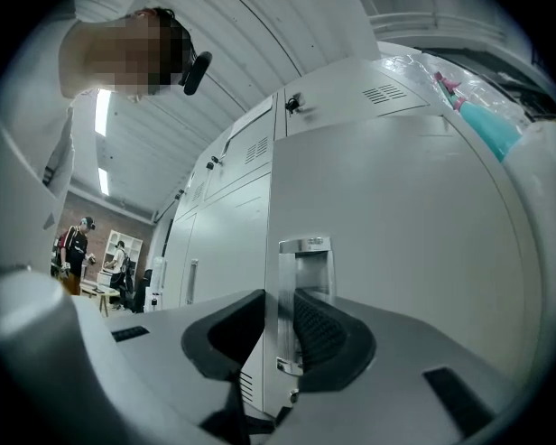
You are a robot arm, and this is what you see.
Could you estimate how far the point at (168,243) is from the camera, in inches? approximately 19.2 in
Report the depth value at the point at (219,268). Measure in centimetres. approximately 21.8 cm
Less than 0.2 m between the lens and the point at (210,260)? no
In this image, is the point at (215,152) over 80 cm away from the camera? no
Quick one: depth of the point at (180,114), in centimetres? approximately 131.1 cm
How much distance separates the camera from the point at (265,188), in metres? approximately 0.221 m
